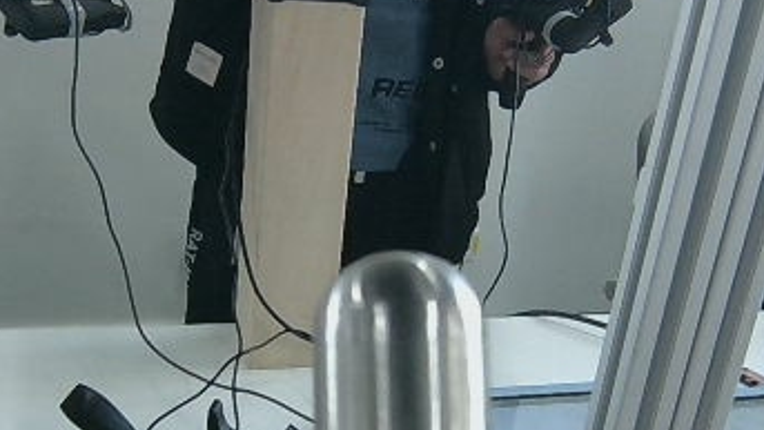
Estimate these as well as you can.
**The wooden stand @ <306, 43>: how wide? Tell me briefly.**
Close to 4.2 in.

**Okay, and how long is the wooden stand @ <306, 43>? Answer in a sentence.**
That's around 13.4 in.

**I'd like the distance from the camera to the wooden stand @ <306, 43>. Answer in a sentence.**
The depth is 39.7 in.

